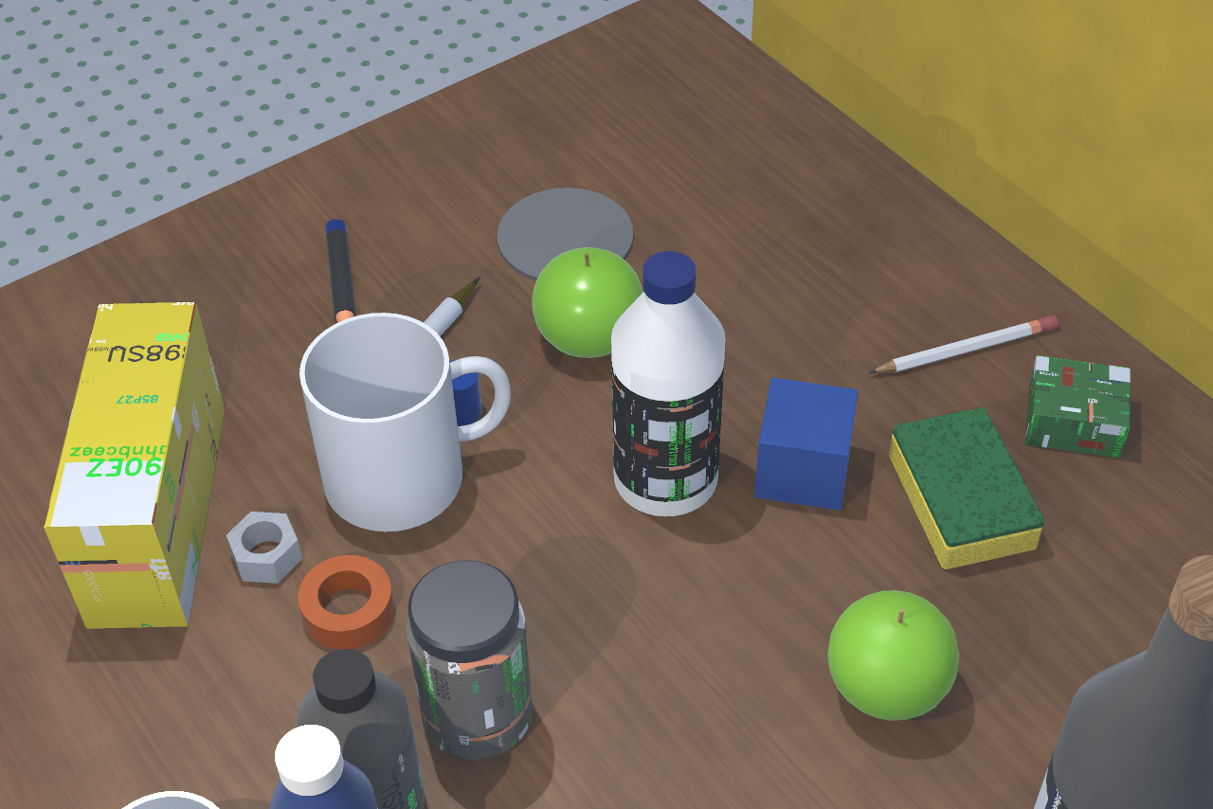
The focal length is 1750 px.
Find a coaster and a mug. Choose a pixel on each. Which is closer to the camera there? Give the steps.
Coaster: pixel (561, 227), depth ≈ 127.1 cm
Mug: pixel (399, 449), depth ≈ 103.9 cm
Depths: 103.9 < 127.1
Answer: mug
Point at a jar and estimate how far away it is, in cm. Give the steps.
Pixel: (470, 659)
Edge pixels: (412, 666), (527, 653)
Size in pixels = √((527 − 412)² + (666 − 653)²) = 116 px
Physical size ≈ 6.1 cm
Depth = focal length × physical size / size in pixels = 1750 × 6.1 / 116 = 92.0 cm
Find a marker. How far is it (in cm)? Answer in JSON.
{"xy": [339, 270], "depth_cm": 122.9}
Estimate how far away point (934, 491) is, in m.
1.073
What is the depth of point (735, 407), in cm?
115.9
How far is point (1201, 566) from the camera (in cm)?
70.0
